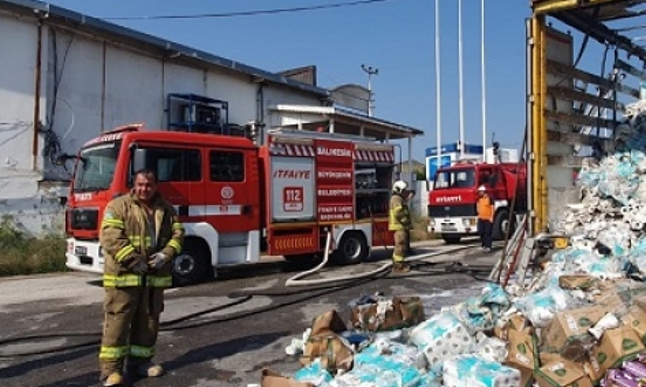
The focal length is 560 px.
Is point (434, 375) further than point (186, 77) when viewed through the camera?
No

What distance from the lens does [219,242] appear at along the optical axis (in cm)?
930

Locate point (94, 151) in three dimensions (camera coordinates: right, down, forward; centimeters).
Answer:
(-354, -65, 878)

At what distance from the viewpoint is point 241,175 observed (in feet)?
31.5

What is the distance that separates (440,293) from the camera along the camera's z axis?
7.57 m

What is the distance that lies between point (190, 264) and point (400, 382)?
19.8 feet

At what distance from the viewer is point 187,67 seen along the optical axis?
18.1 metres

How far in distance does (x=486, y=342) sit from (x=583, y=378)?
34.6 inches

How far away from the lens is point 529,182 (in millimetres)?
6305

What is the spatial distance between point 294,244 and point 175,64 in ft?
31.7

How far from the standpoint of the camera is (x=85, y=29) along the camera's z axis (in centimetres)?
1508

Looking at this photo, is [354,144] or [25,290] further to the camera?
[354,144]

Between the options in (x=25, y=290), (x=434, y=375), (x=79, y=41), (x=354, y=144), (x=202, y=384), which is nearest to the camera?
(x=434, y=375)

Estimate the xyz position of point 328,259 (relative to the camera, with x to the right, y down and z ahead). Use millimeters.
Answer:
(111, 1317, 11193)

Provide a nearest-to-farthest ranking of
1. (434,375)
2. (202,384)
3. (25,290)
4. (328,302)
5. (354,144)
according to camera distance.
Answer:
(434,375) < (202,384) < (328,302) < (25,290) < (354,144)

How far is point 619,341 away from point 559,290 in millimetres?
1372

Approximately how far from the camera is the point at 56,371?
4.76m

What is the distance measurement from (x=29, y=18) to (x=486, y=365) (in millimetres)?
14300

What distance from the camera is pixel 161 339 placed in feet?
18.6

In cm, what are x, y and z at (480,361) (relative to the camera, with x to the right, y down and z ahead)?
(103, 110, 364)

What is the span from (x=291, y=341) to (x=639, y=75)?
6.42m

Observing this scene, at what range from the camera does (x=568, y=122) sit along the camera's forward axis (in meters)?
6.61

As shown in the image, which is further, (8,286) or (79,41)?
(79,41)
